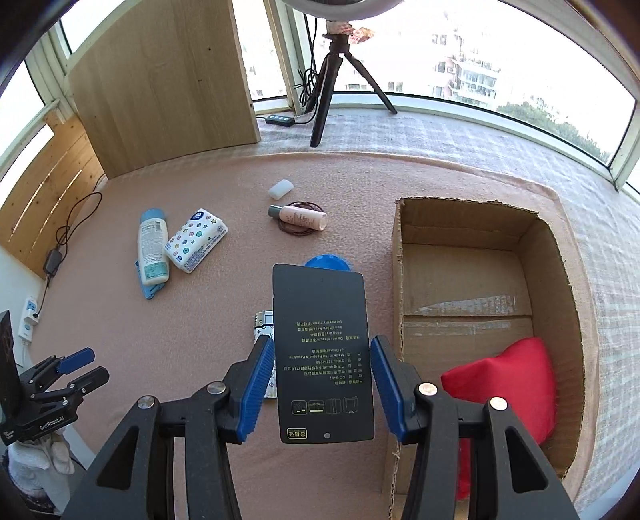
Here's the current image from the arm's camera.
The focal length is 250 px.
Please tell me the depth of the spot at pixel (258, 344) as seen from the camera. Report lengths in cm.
approximately 10.9 cm
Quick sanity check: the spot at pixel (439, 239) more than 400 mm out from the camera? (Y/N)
N
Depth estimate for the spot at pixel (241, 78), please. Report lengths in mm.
approximately 290 mm
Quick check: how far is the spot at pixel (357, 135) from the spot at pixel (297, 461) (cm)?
approximately 45.3 cm
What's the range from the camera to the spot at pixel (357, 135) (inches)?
approximately 14.4 in
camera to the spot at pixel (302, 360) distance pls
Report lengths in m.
approximately 0.120 m
